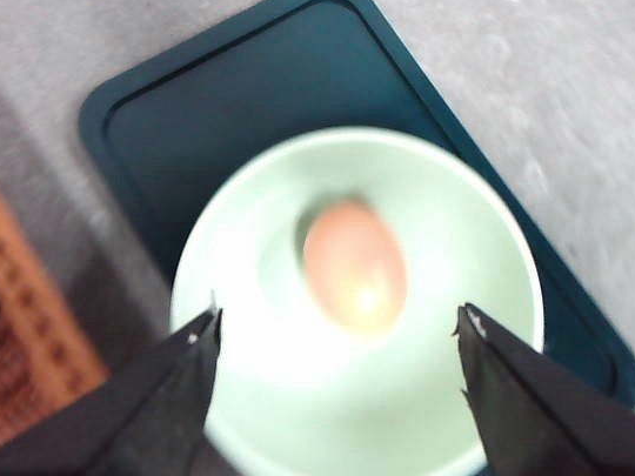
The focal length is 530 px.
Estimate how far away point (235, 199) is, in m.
0.215
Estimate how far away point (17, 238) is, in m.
0.190
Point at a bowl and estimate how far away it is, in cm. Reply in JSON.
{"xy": [507, 253], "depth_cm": 21.9}
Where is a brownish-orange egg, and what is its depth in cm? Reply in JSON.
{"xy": [354, 268], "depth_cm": 23.9}
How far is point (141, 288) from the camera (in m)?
0.247
